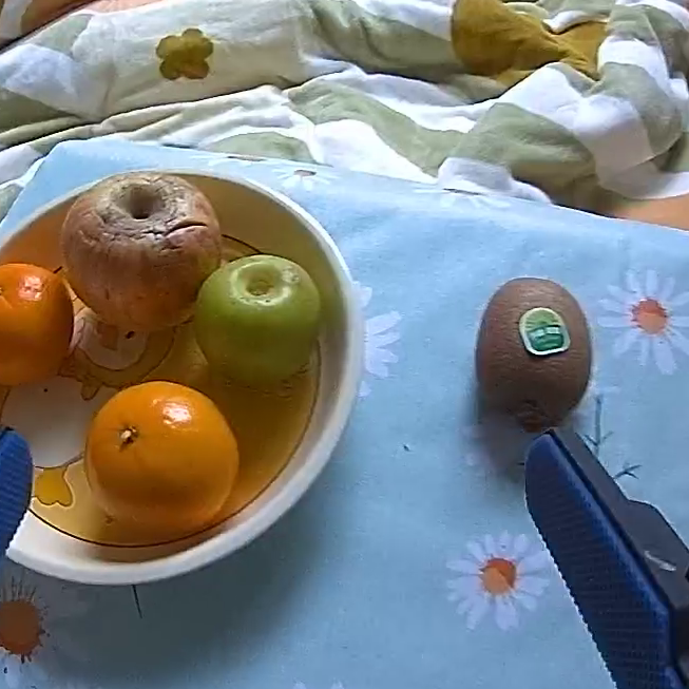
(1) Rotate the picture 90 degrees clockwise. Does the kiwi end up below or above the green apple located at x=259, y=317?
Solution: below
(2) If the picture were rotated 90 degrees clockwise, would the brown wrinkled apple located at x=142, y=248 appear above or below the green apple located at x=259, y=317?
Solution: above
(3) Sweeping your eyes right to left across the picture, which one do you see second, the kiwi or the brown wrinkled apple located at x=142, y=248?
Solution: the brown wrinkled apple
